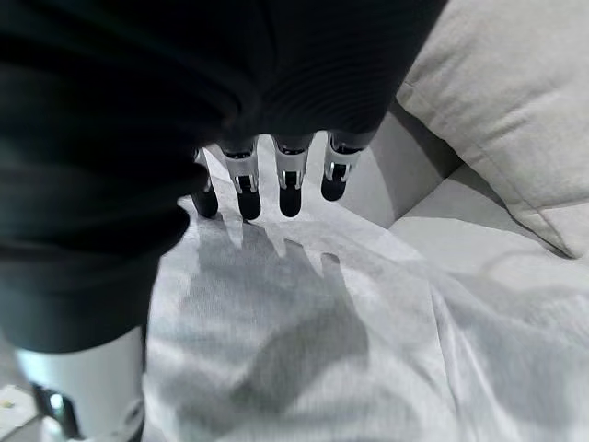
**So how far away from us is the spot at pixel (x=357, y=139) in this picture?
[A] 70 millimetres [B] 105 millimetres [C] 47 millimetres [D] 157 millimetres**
B

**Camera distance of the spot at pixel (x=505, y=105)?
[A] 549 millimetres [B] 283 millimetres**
B

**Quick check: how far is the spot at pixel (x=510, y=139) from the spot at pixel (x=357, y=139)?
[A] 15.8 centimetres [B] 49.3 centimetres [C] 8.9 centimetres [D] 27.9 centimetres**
D

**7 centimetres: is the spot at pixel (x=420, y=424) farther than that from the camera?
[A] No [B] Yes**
B

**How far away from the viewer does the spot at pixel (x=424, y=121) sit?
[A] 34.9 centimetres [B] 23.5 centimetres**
A

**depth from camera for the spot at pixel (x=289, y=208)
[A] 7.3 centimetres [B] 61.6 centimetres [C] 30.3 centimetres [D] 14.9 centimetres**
D

